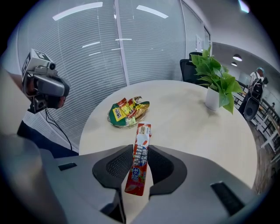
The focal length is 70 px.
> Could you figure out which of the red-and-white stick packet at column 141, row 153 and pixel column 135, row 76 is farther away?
pixel column 135, row 76
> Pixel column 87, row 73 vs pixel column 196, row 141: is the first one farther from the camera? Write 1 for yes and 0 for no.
1
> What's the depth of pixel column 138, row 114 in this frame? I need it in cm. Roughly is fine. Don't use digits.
twenty-four centimetres
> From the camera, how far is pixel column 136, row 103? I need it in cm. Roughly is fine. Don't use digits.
twenty-six centimetres
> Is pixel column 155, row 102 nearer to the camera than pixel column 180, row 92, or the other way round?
pixel column 155, row 102
